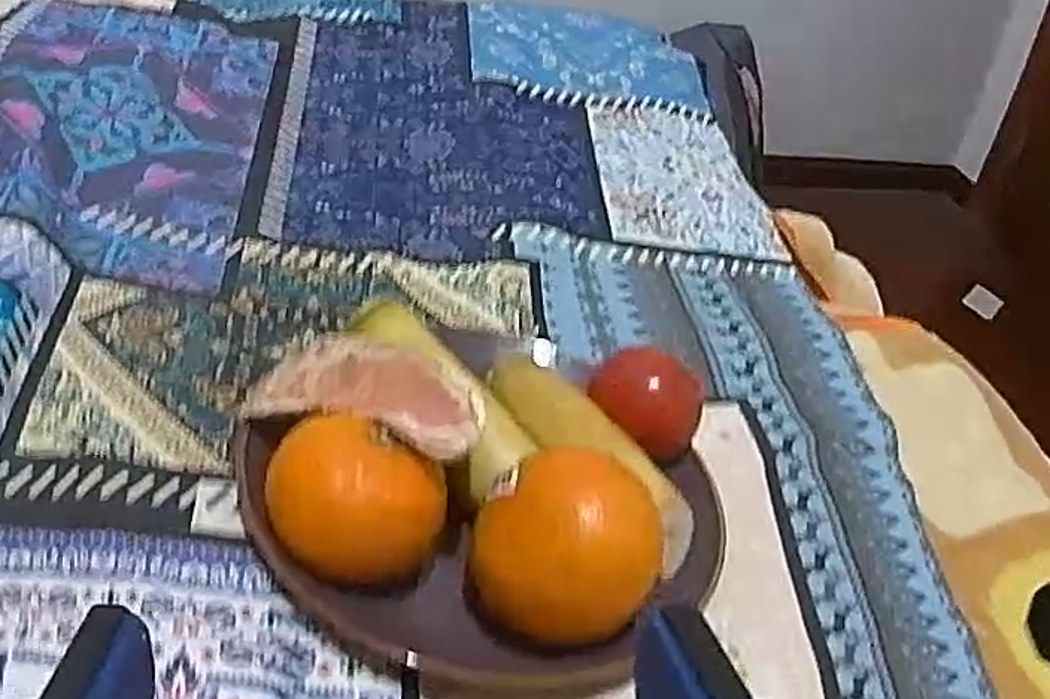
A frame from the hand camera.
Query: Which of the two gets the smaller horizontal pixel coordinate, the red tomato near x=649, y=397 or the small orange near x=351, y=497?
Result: The small orange
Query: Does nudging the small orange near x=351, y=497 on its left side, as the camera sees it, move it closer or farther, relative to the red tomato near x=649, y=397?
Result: Closer
